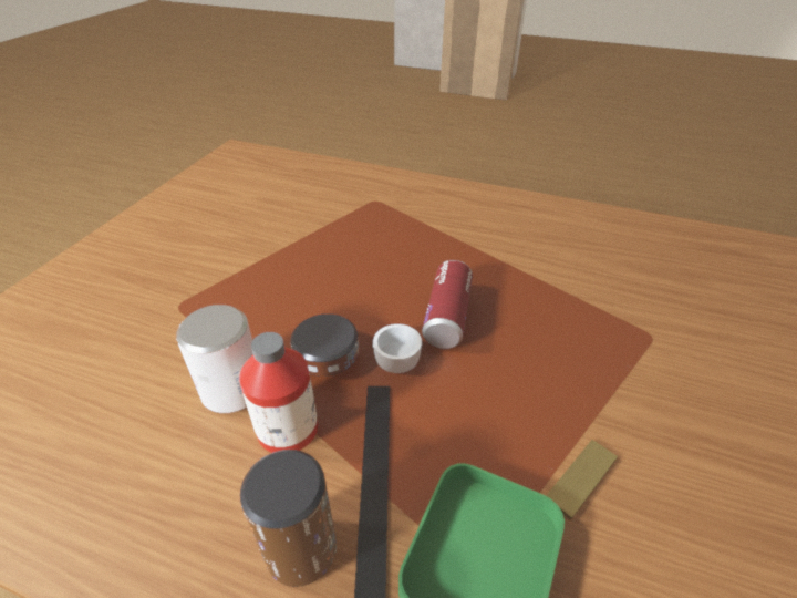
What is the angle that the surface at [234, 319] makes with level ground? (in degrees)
0
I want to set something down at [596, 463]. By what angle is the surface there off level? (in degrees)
0
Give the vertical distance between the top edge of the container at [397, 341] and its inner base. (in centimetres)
2.6
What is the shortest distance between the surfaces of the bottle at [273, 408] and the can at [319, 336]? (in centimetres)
4.3
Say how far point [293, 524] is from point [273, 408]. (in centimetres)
14.2
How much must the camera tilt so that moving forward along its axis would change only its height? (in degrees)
49
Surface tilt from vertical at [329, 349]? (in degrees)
89
